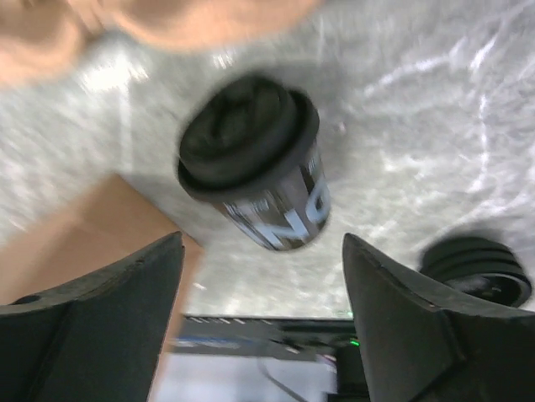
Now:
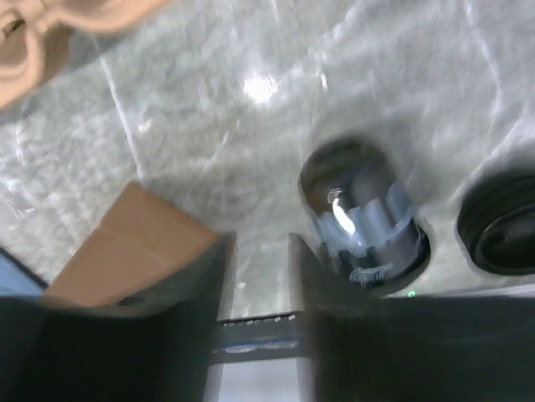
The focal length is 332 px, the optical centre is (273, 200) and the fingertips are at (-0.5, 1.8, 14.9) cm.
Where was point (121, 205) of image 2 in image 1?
[95, 191]
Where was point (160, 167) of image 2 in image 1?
[149, 165]
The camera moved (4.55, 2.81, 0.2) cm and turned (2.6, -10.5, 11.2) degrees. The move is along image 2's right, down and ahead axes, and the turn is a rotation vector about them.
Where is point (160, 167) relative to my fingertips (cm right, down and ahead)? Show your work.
In image 1: (149, 165)
Lens distortion: small
Without the rotation = (149, 165) rotated by (-2.6, 10.5, -11.2) degrees = (212, 199)
Parallax in x = 212 - 160 = 52 px
Pixels from centre = 212 - 273 = -61 px
Depth = (focal length × move right - pixels from centre × move ahead) / parallax = (332 × 4.55 - (-61) × 0.2) / 52 = (1510.6 - (-12.2)) / 52 = 1522.8 / 52 = 29.3 cm
Right of the camera = (x - centre x) × depth / focal length = (160 - 273) × 29.3 / 332 = -10.0 cm
Down from the camera = (y - centre y) × depth / focal length = (167 - 200) × 29.3 / 332 = -2.9 cm
From the fingertips = (right, down, depth) - fingertips = (-10.0, -2.9, 29.3) - (-0.5, 1.8, 14.9) = (-9.5, -4.7, 14.4) cm
If I closed now, would that point be between the fingertips? no
